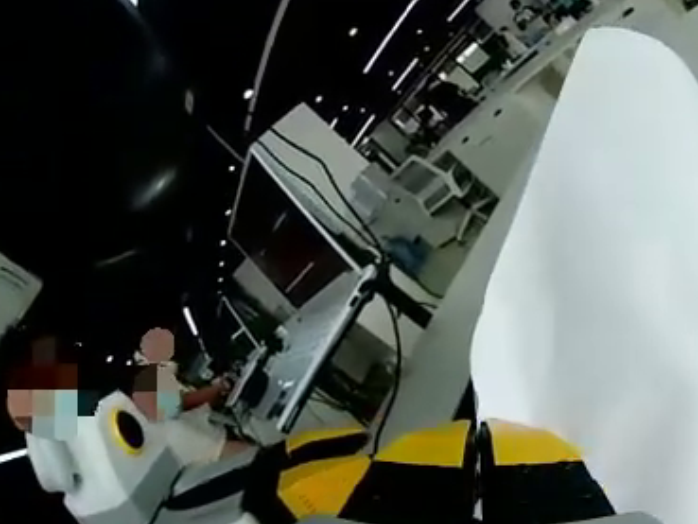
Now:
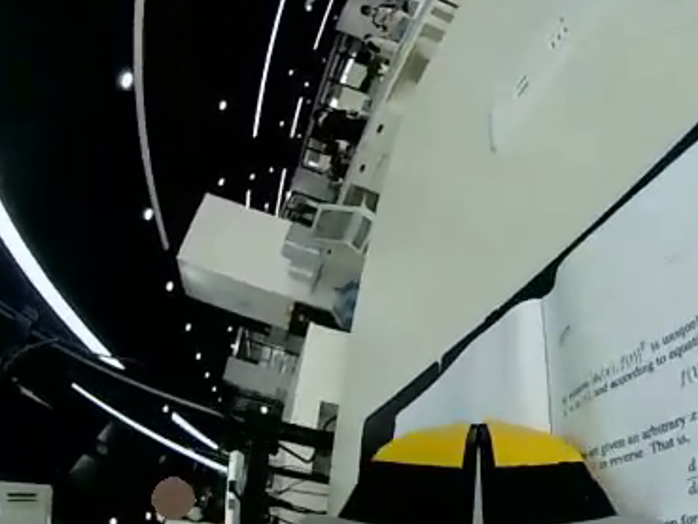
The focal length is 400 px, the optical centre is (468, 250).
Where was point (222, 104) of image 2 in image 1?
[352, 31]
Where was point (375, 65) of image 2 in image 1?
[500, 58]
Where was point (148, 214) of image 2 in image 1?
[247, 94]
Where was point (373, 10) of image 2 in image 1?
[521, 8]
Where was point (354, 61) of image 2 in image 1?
[478, 47]
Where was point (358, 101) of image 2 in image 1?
[467, 84]
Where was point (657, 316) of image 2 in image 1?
out of view
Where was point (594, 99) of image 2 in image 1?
out of view
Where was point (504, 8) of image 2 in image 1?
out of view
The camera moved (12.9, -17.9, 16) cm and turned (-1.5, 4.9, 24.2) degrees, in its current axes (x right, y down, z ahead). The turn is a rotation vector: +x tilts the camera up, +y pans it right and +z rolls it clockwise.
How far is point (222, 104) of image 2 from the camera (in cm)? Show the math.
Match in image 1: (352, 31)
Lens distortion: too large to triangulate
Depth ~ 377.9 cm
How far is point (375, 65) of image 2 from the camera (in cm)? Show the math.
Match in image 1: (500, 58)
Lens distortion: too large to triangulate
Depth ~ 489.7 cm
